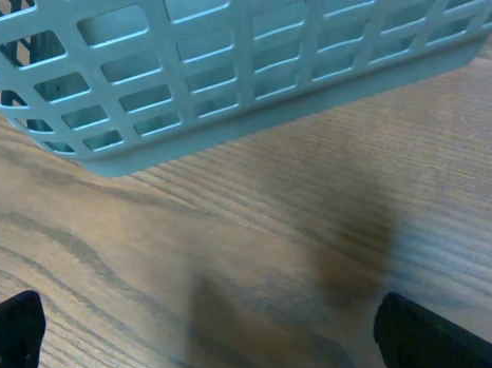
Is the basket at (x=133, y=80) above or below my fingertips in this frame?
Above.
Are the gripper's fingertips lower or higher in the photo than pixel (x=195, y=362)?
Higher.
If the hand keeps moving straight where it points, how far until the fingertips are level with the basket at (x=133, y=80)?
3.8 inches.
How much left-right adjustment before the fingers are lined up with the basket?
Left 1.3 inches.
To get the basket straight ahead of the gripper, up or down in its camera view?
Up.
